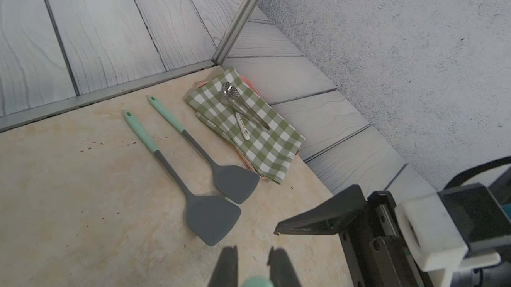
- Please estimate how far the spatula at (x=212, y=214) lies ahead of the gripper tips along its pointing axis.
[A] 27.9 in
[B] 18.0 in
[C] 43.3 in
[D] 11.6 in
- [D] 11.6 in
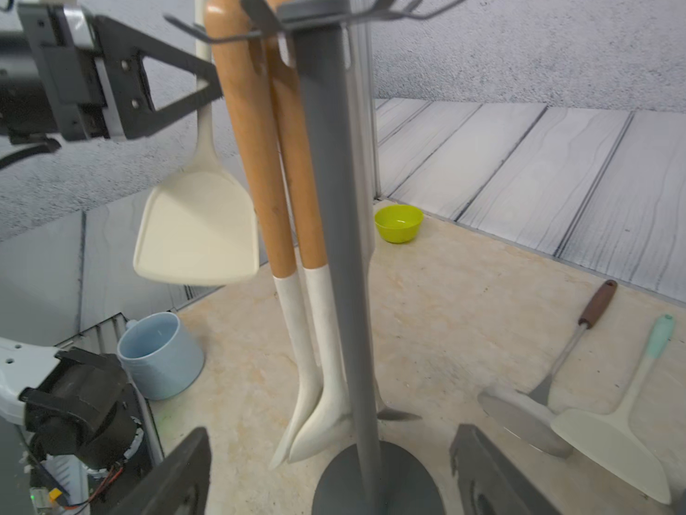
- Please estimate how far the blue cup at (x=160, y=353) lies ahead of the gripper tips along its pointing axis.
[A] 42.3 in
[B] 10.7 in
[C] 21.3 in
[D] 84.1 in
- [B] 10.7 in
